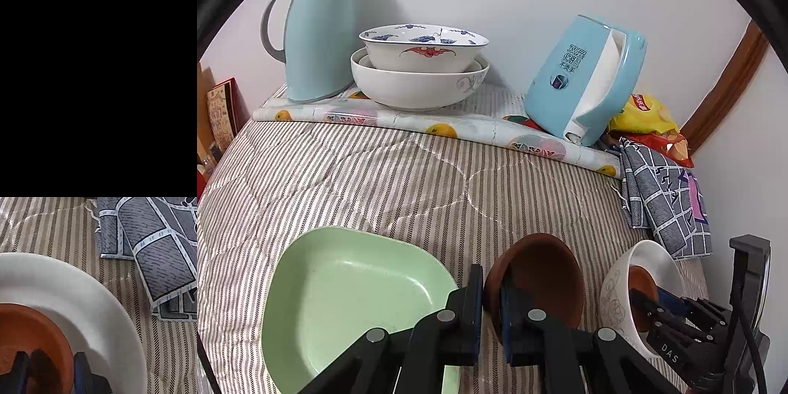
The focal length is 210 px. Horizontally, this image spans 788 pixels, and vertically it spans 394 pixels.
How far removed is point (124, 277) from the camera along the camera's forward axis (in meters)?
0.20

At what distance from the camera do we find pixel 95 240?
0.21 metres

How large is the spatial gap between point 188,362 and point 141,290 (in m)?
0.08

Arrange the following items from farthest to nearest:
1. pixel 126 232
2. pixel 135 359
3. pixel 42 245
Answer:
pixel 42 245 > pixel 126 232 > pixel 135 359

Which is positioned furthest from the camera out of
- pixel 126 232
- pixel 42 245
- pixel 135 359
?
pixel 42 245

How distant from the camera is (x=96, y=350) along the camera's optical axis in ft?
0.37

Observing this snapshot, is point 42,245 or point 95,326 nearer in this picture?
point 95,326

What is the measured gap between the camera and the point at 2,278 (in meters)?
0.11

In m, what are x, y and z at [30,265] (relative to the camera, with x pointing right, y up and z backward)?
(-0.035, 0.016, -0.107)

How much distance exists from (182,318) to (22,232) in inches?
6.76

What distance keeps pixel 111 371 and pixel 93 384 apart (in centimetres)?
2.1

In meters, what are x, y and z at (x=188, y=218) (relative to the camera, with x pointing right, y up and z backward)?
(0.097, 0.079, -0.199)

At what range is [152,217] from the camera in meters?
0.15

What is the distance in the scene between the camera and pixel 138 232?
0.15m

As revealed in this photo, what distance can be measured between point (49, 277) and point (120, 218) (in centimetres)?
9.1

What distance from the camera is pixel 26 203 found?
212 millimetres

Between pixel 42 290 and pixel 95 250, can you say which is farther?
pixel 95 250

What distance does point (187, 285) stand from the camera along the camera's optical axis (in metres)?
0.13

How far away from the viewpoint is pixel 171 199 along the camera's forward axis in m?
0.20

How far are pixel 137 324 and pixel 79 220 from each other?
0.12 metres

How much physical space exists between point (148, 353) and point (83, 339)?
0.07m

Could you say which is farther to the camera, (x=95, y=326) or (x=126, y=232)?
(x=126, y=232)

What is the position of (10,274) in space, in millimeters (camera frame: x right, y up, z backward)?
(-46, 11, -107)
